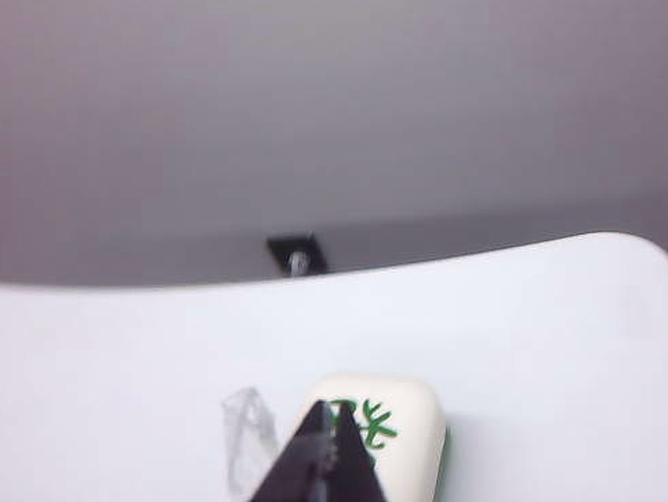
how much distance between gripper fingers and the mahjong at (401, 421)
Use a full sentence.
The gap from the gripper tips to the mahjong at (401, 421) is around 26.4 cm.
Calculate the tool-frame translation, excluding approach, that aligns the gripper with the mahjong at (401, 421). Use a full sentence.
Aligning the claw with the mahjong at (401, 421) in the gripper's own frame takes 1.3 cm right and 21.2 cm down.
